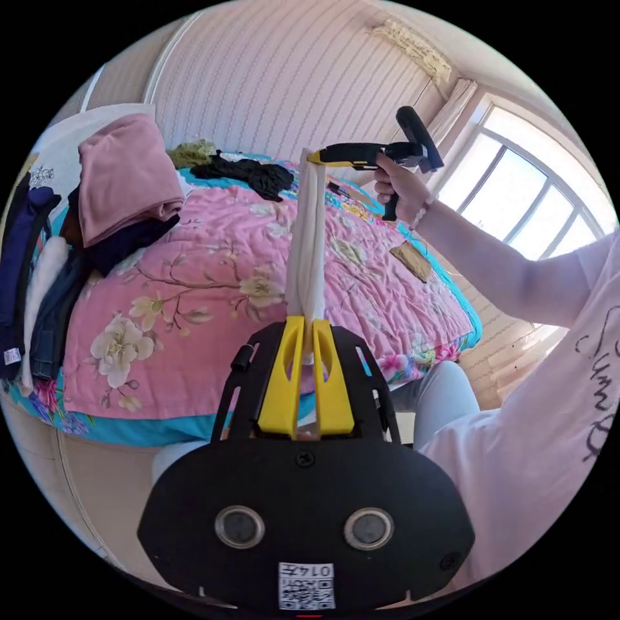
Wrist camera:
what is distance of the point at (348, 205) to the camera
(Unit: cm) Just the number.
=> 96.0
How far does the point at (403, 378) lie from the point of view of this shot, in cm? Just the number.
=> 40.9
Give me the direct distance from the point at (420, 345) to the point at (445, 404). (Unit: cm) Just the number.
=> 17.4
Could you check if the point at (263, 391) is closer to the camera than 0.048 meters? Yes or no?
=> no
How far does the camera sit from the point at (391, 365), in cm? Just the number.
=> 36.8
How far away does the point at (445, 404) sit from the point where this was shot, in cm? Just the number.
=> 33.5
